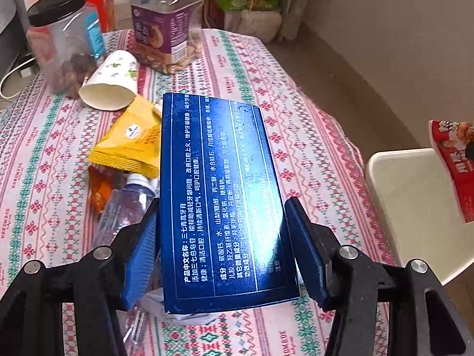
Prompt: Which is more close to camera, the blue box at x=225, y=239 or the yellow packet at x=131, y=146?
Response: the blue box

Prompt: How wide does the hand have to open to take the blue box at x=225, y=239?
Response: 2.2 inches

Prompt: For the log: distance between the yellow packet at x=131, y=146 and the paper cup at x=110, y=88?
Response: 4.3 inches

